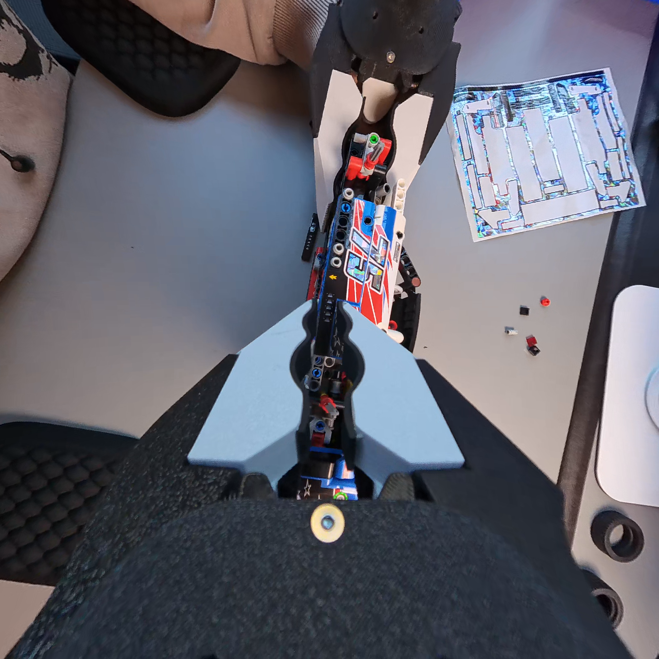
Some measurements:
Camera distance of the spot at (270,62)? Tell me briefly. About 10.7 inches from the camera.
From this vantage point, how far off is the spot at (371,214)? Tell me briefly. Roughly 6.6 inches from the viewpoint.
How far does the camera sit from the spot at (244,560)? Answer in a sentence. I'd estimate 1.8 inches.
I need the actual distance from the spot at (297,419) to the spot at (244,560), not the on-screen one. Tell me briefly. roughly 1.3 inches
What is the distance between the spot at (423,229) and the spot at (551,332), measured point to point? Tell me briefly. Somewhere around 6.9 inches.
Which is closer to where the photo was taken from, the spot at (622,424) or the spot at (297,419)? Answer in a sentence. It looks like the spot at (297,419) is nearer.
